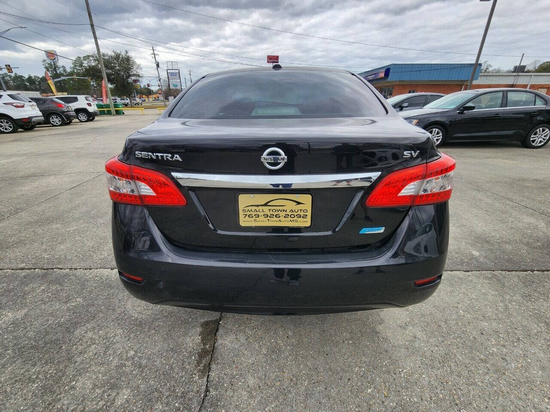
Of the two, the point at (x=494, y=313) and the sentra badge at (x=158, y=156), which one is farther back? the point at (x=494, y=313)
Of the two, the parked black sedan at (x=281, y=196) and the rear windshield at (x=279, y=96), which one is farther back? the rear windshield
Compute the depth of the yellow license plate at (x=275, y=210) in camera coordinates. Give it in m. 1.45 meters
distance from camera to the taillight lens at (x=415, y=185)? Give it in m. 1.46 meters
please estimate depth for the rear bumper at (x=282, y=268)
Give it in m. 1.47 meters
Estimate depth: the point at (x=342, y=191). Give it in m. 1.43 meters
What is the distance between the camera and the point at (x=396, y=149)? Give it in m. 1.41 meters
